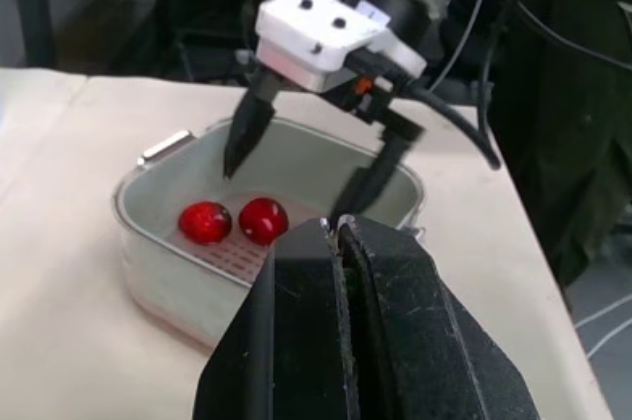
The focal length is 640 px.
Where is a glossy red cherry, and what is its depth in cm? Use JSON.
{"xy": [262, 218], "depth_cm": 38.7}
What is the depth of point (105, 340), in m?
0.36
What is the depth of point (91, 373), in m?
0.34
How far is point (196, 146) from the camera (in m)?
0.39
